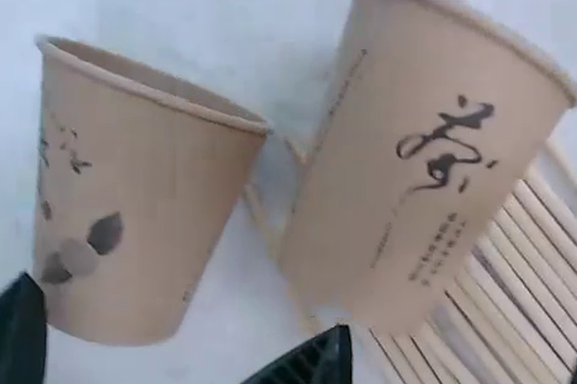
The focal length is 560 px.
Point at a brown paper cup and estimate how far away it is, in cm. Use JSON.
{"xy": [147, 155], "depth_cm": 16.9}
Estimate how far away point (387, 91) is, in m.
0.17
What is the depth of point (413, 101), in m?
0.16
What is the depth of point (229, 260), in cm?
24.6
